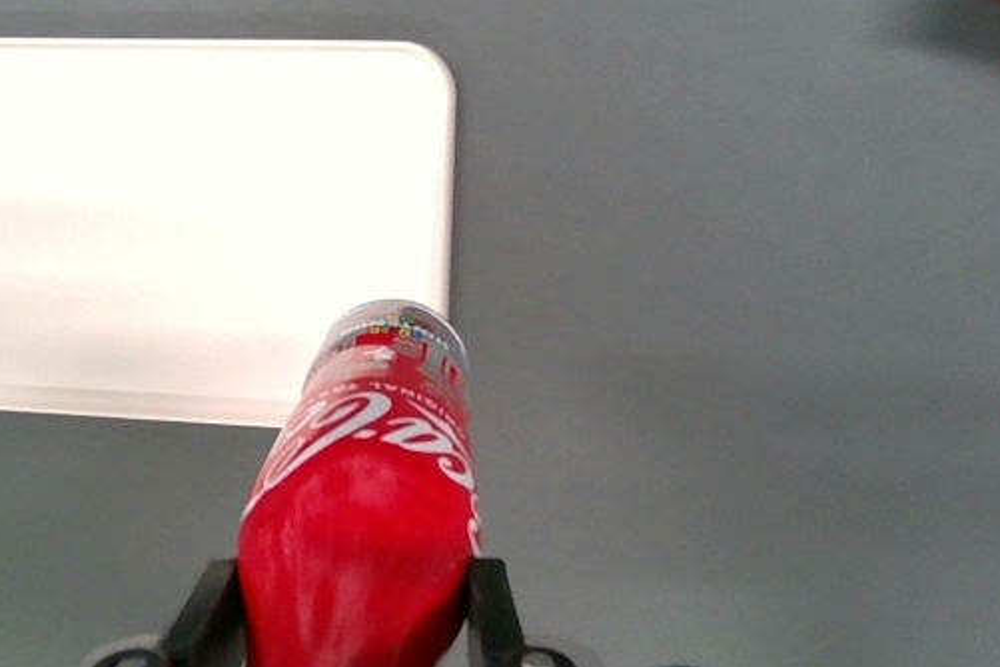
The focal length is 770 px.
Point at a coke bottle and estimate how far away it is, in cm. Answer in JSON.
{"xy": [358, 542], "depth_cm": 13.4}
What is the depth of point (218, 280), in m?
0.548
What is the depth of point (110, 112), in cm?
52.5
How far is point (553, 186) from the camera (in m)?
0.513
